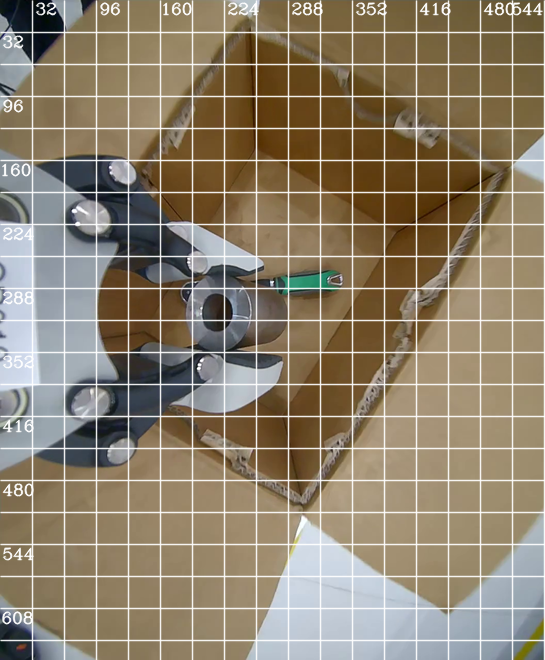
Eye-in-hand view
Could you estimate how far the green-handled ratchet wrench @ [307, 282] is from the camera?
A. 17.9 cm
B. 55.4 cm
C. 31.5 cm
C
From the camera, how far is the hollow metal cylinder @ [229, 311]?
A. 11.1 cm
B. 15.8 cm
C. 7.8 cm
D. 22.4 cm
A
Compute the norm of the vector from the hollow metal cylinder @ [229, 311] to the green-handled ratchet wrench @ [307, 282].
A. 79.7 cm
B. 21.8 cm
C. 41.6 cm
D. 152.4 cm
B
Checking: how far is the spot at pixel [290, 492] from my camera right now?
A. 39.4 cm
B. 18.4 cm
B
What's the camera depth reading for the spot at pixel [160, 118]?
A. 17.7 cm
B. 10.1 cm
A
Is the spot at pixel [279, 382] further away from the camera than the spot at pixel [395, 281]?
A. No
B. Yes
B
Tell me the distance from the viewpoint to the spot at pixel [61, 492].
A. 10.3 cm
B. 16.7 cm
B
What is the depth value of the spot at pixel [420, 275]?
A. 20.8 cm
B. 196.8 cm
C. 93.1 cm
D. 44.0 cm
A
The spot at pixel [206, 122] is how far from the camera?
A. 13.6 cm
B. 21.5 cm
B
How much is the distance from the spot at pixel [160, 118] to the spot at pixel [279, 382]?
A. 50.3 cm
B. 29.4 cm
B
